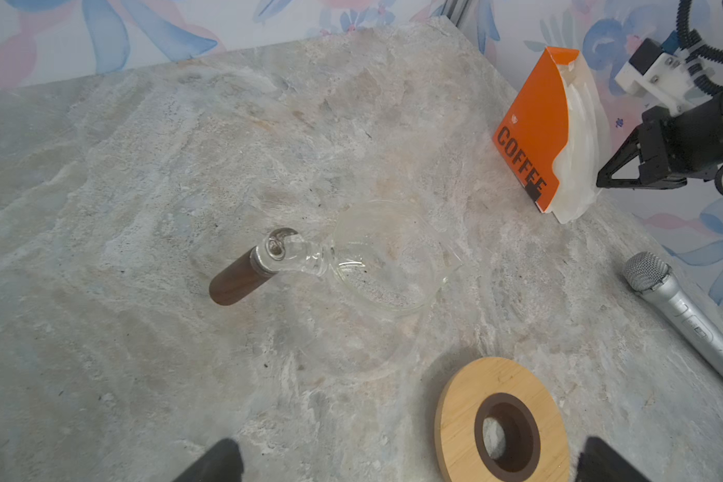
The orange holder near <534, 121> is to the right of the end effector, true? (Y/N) Y
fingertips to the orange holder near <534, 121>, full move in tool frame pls right 157 millimeters, then up 34 millimeters, then forward 384 millimeters
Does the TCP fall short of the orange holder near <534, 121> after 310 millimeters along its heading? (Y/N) Y
